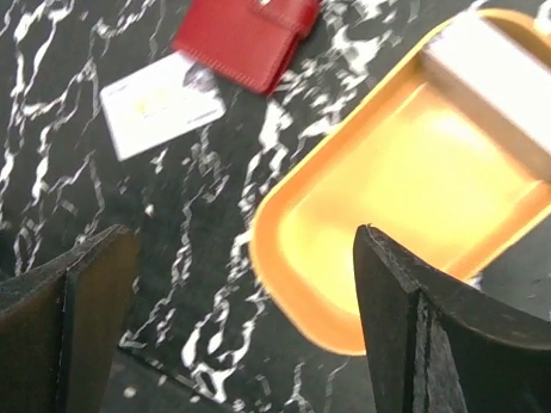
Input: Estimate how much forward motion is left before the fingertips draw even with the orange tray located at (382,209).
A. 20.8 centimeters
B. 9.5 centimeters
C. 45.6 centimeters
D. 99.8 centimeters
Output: B. 9.5 centimeters
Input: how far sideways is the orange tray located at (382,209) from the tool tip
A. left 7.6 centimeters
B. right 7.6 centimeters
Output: B. right 7.6 centimeters
